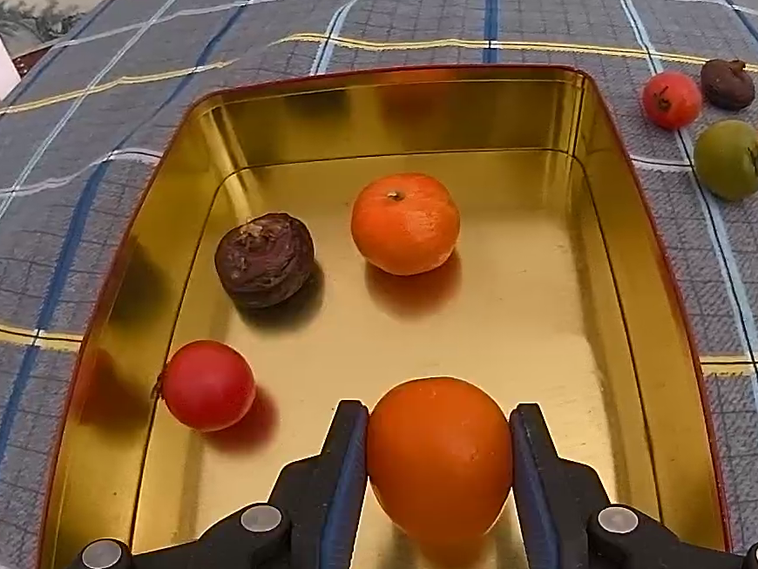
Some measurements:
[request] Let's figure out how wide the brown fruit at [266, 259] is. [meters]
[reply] Approx. 0.039 m
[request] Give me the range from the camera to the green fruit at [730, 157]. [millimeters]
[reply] Approx. 208 mm
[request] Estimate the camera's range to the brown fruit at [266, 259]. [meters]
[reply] Approx. 0.192 m
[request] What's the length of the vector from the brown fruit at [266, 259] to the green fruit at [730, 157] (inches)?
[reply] Approx. 7.9 in
